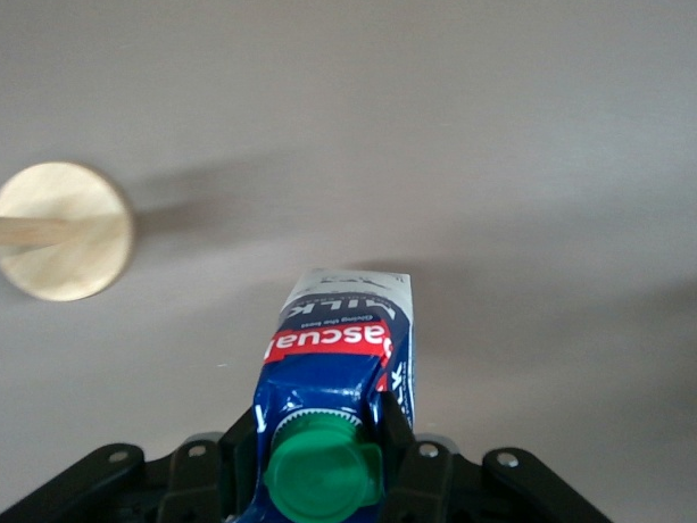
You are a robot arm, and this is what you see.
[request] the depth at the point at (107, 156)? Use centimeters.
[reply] 40.0cm.
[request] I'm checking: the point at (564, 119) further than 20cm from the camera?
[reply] Yes.
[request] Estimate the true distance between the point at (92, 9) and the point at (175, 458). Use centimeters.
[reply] 43.2cm.
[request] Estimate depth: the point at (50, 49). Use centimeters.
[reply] 39.5cm.
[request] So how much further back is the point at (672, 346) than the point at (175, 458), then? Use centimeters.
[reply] 28.4cm.
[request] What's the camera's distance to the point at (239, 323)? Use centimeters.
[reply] 40.7cm.
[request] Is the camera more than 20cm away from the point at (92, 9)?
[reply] Yes.
